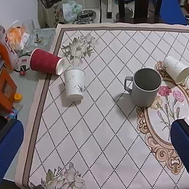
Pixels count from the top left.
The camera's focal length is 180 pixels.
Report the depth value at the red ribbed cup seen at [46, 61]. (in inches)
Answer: 23.9 inches.
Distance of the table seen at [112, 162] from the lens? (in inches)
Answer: 18.7 inches.
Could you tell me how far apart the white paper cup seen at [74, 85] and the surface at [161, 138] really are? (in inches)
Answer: 12.1 inches.
